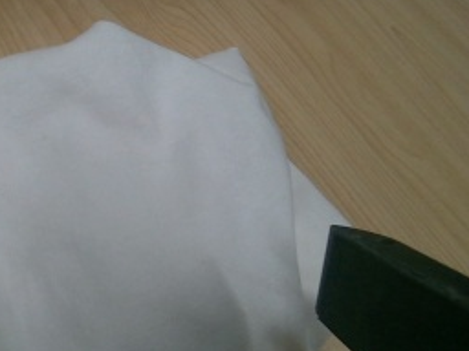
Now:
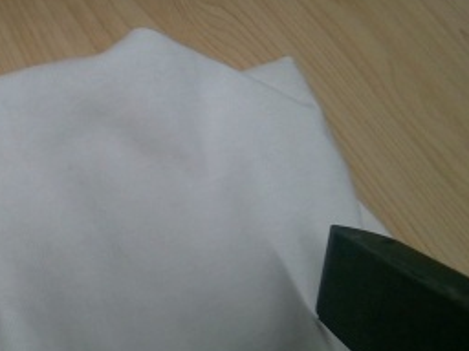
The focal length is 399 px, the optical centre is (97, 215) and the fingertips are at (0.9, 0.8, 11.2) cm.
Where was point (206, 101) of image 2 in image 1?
[159, 81]
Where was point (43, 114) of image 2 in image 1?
[20, 93]
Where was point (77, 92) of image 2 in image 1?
[49, 74]
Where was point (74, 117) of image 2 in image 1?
[46, 95]
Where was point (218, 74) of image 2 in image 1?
[171, 58]
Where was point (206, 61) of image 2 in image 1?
[160, 48]
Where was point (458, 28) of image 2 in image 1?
[390, 25]
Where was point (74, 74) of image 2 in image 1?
[45, 59]
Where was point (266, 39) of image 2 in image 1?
[220, 35]
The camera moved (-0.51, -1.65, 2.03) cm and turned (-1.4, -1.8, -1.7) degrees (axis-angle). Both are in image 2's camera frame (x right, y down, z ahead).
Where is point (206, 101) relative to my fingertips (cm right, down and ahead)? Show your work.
Match in image 1: (159, 81)
Lens distortion: small
With the camera's turn undone = (159, 81) rotated by (1.4, 1.8, 1.7) degrees = (177, 71)
Shift in y = 71 - 101 = -30 px
Pixels from centre = 71 - 215 = -144 px
Depth = (focal length · move down - pixels from centre · move ahead) / shift = (399 · (-1.65) - (-144) · 2.03) / (-30) = (-658.35 - (-292.32)) / (-30) = -366.03 / (-30) = 12.2 cm
Right of the camera = (x - centre x) · depth / focal length = (206 - 97) · 12.2 / 399 = 3.3 cm
Down from the camera = (y - centre y) · depth / focal length = (101 - 215) · 12.2 / 399 = -3.5 cm
Offset = (right, down, depth) - fingertips = (3.3, -3.5, 12.2) - (0.9, 0.8, 11.2) = (2.4, -4.3, 1.0) cm
Between the fingers? no
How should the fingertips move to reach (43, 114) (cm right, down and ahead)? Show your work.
Match in image 1: (20, 93)
Lens distortion: small
With the camera's turn undone = (20, 93) rotated by (1.4, 1.8, 1.7) degrees = (36, 81)
Shift in y = 81 - 114 = -33 px
Pixels from centre = 81 - 215 = -134 px
Depth = (focal length · move down - pixels from centre · move ahead) / shift = (399 · (-1.65) - (-134) · 2.03) / (-33) = (-658.35 - (-272.02)) / (-33) = -386.33 / (-33) = 11.7 cm
Right of the camera = (x - centre x) · depth / focal length = (43 - 97) · 11.7 / 399 = -1.6 cm
Down from the camera = (y - centre y) · depth / focal length = (114 - 215) · 11.7 / 399 = -3.0 cm
Offset = (right, down, depth) - fingertips = (-1.6, -3.0, 11.7) - (0.9, 0.8, 11.2) = (-2.5, -3.8, 0.5) cm
Between the fingers? no
